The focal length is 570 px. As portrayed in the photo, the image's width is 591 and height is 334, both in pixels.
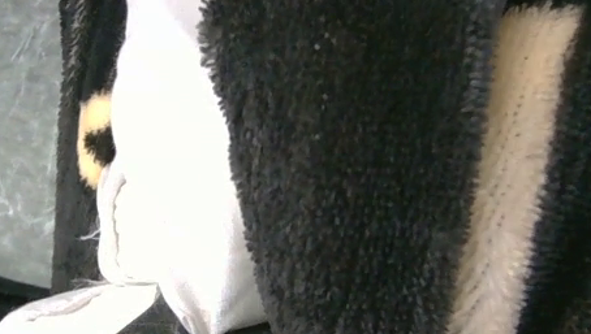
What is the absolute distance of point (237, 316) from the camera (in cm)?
9.3

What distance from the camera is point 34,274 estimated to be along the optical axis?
48.8 cm

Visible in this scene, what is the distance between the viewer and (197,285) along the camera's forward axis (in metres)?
0.096

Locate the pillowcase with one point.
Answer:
[181,128]

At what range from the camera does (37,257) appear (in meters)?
0.487

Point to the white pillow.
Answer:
(181, 167)

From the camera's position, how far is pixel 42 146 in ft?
1.587

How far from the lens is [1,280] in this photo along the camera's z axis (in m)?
0.265
